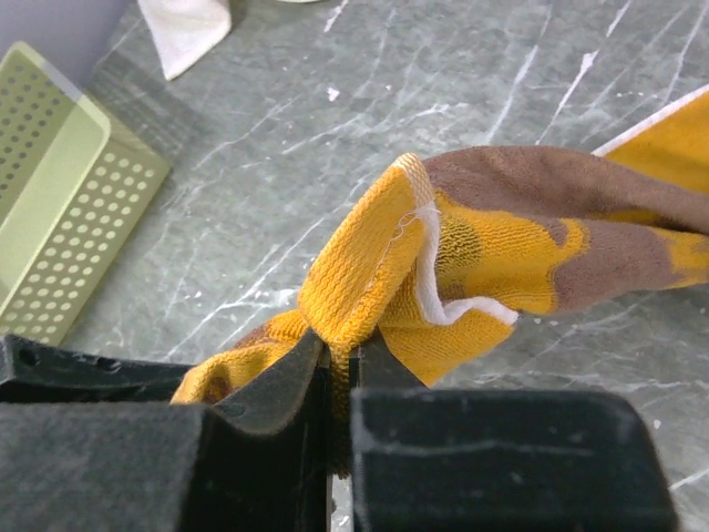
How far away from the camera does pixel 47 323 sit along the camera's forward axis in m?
0.488

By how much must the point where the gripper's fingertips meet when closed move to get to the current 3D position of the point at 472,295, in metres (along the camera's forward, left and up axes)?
(0.020, -0.043, 0.008)

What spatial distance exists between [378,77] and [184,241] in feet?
0.786

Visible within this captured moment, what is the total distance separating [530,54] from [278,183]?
23.2 centimetres

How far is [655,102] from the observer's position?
1.041 feet

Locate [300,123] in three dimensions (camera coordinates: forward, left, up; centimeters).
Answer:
(43.6, 4.9, 12.9)

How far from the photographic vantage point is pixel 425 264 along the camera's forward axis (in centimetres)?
13.7

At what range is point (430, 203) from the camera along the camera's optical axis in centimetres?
12.9

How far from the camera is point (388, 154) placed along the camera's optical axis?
0.395 meters

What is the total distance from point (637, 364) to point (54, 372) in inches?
12.55

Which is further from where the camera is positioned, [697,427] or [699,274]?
[697,427]

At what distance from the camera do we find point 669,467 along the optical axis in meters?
0.284

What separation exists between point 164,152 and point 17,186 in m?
0.224

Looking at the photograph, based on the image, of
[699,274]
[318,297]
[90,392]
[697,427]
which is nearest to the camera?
[318,297]

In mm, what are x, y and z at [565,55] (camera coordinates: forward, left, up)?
(347, -156, 155)

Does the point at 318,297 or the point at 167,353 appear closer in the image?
the point at 318,297

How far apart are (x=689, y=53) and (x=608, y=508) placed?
387 millimetres

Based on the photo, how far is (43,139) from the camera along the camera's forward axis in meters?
0.573

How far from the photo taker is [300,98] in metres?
0.441

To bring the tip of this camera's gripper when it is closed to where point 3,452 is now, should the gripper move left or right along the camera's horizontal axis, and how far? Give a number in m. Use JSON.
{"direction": "left", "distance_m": 0.022}

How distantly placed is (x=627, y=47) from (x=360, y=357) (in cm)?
34.5

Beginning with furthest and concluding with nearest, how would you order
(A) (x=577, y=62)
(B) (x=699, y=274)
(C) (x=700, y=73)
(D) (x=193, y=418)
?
(A) (x=577, y=62)
(C) (x=700, y=73)
(B) (x=699, y=274)
(D) (x=193, y=418)

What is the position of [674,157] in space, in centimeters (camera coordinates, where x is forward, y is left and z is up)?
(30.1, -20.6, 7.0)

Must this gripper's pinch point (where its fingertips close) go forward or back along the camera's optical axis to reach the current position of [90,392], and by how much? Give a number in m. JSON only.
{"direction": "forward", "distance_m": 0.055}

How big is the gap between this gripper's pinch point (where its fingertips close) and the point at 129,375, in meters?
0.126

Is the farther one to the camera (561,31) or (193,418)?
(561,31)

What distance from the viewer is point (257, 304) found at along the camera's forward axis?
42.5cm
